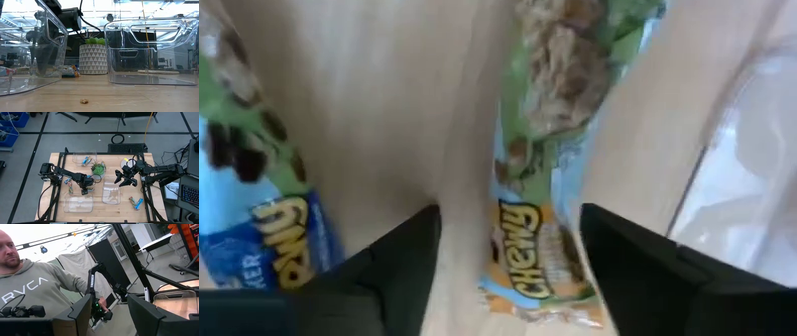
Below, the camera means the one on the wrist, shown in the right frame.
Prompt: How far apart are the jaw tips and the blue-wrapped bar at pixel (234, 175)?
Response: 76 mm.

